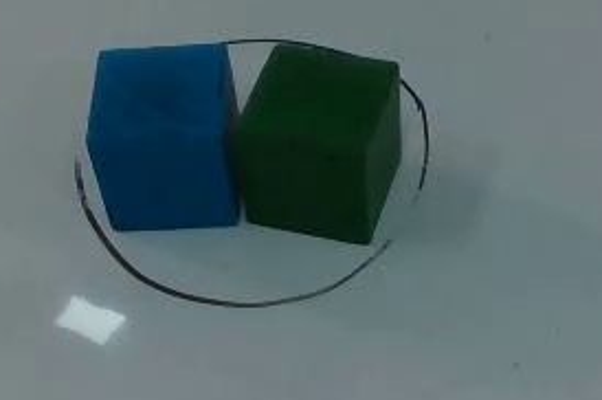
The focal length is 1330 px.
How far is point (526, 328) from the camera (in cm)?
46.8
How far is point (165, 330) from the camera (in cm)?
47.9
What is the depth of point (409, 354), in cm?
46.4
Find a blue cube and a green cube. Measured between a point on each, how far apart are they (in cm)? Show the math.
Blue cube: at (163, 113), depth ~ 47.6 cm
Green cube: at (319, 146), depth ~ 46.0 cm
Offset across the image ~ 5.7 cm
Depth offset = 47.6 - 46.0 = 1.6 cm
Distance = sqrt(offset across the image**2 + depth offset**2) = sqrt(5.7**2 + 1.6**2) = 5.9 cm
